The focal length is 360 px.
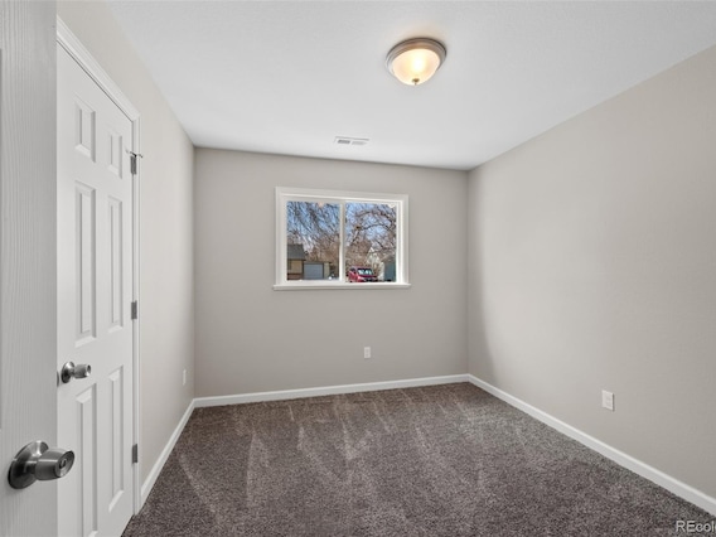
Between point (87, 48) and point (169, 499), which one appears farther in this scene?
point (169, 499)

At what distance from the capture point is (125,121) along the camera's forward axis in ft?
5.67

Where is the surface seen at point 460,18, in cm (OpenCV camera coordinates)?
(47, -115, 166)

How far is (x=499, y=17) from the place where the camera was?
1658 millimetres

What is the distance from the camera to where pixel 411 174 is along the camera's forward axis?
154 inches

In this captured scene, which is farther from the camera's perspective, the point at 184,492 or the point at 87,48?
the point at 184,492

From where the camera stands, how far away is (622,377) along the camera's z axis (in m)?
2.36

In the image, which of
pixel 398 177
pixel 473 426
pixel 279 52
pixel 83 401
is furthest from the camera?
pixel 398 177

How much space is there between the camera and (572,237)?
108 inches

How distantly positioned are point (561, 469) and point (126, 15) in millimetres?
3433

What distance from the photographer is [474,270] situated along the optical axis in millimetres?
3955

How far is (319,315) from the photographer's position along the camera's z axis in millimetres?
3609

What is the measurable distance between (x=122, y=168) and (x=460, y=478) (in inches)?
98.7

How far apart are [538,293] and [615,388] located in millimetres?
928

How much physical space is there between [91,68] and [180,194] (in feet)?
4.73

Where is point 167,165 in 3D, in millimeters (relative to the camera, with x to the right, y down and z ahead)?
(-1278, -687, 2400)

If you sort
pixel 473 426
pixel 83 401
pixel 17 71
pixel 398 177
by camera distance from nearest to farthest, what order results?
pixel 17 71 → pixel 83 401 → pixel 473 426 → pixel 398 177

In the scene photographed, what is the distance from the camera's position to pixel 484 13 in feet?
5.36

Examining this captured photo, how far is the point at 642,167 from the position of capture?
7.35ft

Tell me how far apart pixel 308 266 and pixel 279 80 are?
6.20 feet

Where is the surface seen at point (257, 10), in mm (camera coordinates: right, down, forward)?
(-449, -1154, 1611)

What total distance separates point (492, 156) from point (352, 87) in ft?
6.35

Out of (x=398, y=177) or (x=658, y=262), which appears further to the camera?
(x=398, y=177)
